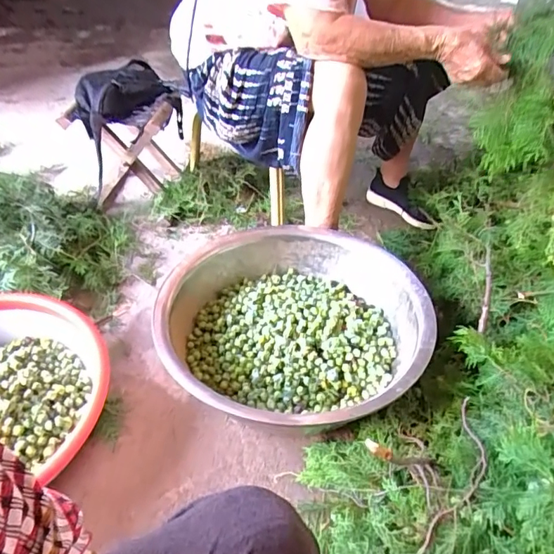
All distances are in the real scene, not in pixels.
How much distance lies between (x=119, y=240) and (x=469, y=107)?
1322mm

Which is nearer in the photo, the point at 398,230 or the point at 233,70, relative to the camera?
the point at 233,70

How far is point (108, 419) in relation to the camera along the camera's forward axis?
2.495ft

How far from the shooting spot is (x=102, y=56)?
2.030 metres

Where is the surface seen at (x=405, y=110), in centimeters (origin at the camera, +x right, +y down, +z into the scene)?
(29.0, -37.7, 105.5)

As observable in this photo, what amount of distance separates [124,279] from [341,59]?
612 mm

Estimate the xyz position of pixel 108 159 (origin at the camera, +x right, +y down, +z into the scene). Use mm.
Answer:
(-404, -282, 1119)

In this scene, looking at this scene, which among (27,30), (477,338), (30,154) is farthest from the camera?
(27,30)

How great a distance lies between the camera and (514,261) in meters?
0.892

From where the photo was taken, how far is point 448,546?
22.63 inches

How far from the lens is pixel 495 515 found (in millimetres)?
592

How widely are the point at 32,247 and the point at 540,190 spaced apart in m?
1.001

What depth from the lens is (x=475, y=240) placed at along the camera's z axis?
907 mm

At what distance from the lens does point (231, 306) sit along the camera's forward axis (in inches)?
34.77

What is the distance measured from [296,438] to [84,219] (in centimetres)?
69.9

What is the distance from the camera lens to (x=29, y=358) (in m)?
0.761

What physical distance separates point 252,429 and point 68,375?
0.314 metres

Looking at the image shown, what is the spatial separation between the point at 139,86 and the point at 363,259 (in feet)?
2.112

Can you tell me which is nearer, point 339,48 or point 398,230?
point 339,48

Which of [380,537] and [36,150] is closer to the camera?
[380,537]

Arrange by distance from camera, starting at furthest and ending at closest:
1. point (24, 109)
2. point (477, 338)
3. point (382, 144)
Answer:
point (24, 109) > point (382, 144) > point (477, 338)

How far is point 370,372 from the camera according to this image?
31.41 inches

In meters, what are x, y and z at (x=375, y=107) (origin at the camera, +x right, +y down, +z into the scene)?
(0.240, -0.412, 1.133)
